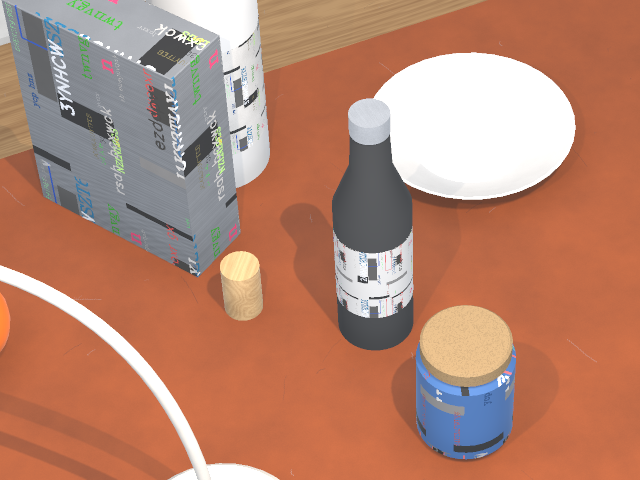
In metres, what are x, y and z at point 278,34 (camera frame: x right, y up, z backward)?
(-0.058, 0.286, -2.722)

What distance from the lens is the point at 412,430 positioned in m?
1.484

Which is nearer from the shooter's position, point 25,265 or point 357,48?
point 25,265

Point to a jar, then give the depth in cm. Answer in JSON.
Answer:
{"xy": [465, 382], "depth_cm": 139.3}

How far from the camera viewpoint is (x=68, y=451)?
1.485 m

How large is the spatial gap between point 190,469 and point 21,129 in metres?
1.247

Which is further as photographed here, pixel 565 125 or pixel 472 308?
pixel 565 125

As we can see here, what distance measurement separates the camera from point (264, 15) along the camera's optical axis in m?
2.750

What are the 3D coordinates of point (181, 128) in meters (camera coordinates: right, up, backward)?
(-0.104, 0.084, -1.473)

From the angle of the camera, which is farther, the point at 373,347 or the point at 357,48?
the point at 357,48

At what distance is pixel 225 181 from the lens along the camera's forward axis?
61.67 inches

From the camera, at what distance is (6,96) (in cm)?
266.1

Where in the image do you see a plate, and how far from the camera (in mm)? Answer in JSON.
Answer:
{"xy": [476, 125], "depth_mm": 1695}

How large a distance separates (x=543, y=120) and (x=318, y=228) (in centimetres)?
22.3

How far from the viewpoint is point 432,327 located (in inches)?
55.82

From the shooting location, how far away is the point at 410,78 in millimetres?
1715

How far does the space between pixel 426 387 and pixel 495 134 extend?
343mm

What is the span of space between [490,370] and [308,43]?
4.505ft

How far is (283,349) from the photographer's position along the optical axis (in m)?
1.542
